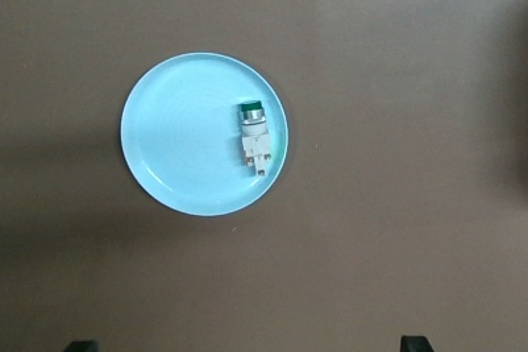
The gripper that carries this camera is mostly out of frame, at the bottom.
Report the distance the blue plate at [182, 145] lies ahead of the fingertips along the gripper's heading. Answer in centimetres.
About 42.1 centimetres, forward only.
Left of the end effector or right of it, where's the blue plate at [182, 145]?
left
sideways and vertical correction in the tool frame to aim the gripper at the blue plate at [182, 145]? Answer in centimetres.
Move 10.7 centimetres to the left and 3.8 centimetres up.
